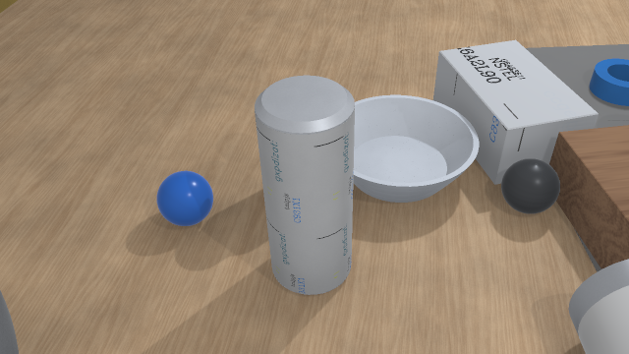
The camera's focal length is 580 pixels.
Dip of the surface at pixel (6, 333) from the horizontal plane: 84°
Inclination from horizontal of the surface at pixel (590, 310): 72°
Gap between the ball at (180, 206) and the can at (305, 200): 2.2 in
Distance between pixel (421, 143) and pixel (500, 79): 3.2 in
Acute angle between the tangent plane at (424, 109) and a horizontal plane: 63°
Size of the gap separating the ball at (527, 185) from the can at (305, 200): 4.8 in
